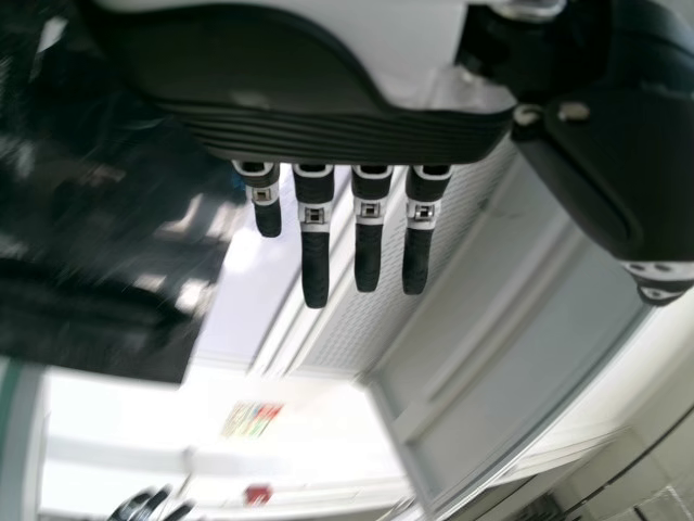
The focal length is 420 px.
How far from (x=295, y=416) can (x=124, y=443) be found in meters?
0.568

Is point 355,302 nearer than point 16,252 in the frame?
No

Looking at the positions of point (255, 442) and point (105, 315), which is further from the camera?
point (255, 442)

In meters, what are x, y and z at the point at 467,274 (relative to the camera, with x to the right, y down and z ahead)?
(0.263, 0.059, 0.972)

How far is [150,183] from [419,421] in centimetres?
89.2

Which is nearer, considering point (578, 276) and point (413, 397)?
point (578, 276)

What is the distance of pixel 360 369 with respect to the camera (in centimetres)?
115.1

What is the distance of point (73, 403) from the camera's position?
37.85 inches

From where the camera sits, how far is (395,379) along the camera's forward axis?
1.115 m

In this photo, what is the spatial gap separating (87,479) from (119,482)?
109mm

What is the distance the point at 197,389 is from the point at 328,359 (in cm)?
37.6

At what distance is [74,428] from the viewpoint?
39.93 inches

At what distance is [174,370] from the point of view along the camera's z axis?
405mm

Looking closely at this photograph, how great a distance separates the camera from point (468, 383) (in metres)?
0.905

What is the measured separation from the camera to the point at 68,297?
0.311 metres

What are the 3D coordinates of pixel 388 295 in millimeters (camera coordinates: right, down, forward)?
(78, 114, 1015)

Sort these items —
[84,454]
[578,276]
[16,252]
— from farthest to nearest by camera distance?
[84,454], [578,276], [16,252]

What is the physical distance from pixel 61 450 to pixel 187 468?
0.413m

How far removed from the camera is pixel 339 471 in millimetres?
1586

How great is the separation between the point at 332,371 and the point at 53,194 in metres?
0.947

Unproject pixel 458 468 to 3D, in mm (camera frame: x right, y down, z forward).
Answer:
(235, 511, 876)

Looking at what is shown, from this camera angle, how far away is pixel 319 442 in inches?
55.06

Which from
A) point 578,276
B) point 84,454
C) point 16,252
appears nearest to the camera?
point 16,252
